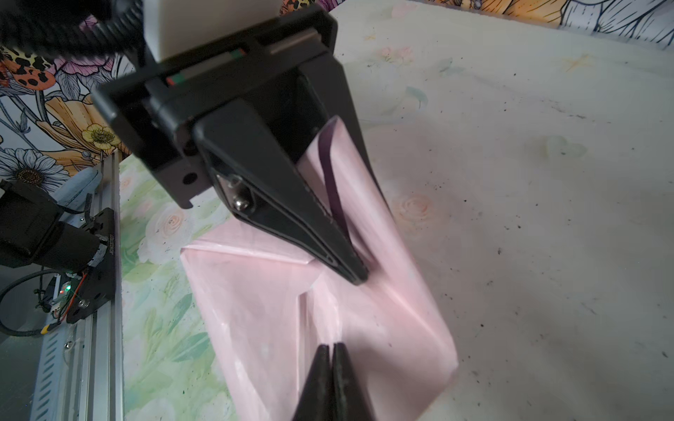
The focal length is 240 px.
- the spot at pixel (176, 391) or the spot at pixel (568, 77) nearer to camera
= spot at pixel (176, 391)
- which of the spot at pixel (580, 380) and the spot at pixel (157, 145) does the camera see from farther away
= spot at pixel (580, 380)
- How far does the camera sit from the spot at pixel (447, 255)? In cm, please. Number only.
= 23.1
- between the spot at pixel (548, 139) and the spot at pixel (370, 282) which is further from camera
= spot at pixel (548, 139)
